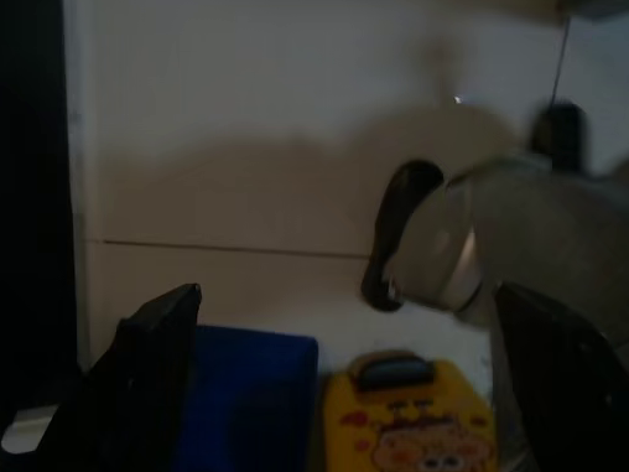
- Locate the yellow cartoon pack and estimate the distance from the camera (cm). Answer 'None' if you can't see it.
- (420, 462), 47.1 cm
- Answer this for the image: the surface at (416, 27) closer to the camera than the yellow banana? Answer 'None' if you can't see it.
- None
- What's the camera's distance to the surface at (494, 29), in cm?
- It's 55.9 cm away.
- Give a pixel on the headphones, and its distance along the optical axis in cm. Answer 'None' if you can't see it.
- None
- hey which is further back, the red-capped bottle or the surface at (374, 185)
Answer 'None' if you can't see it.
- None
